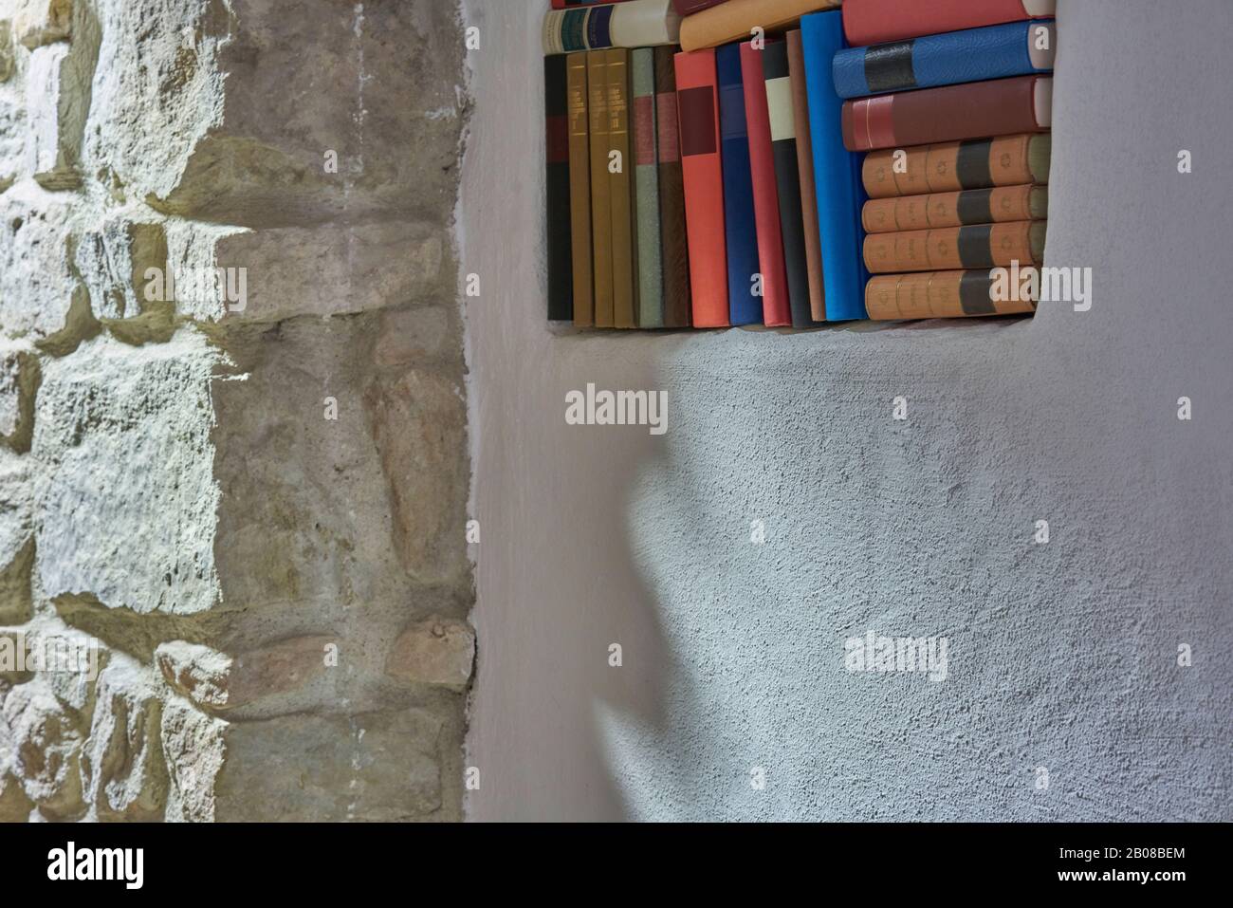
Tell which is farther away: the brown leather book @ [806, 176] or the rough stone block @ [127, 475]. The rough stone block
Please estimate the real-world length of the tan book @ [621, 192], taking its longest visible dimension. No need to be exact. ~0.2 meters
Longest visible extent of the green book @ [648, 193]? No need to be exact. ~0.2 meters
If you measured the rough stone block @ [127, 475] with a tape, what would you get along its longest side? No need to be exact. ~0.2 meters
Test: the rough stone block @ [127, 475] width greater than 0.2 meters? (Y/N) N
